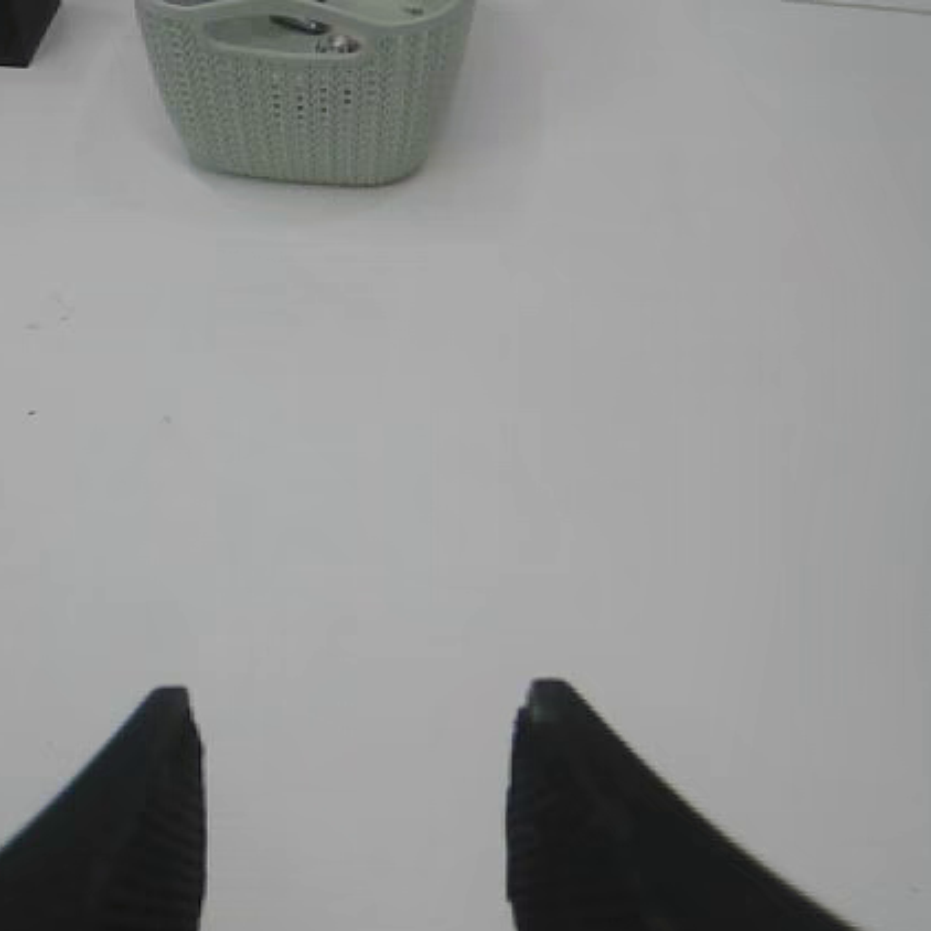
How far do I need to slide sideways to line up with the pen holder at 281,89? left by 2.3 cm
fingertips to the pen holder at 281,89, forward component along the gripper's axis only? 40.8 cm
